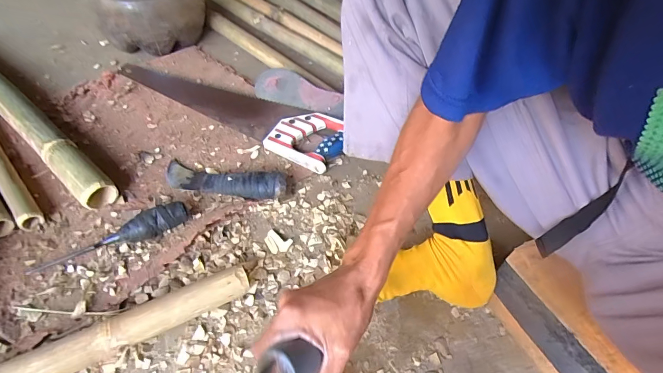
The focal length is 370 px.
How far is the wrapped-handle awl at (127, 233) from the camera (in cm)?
50.4
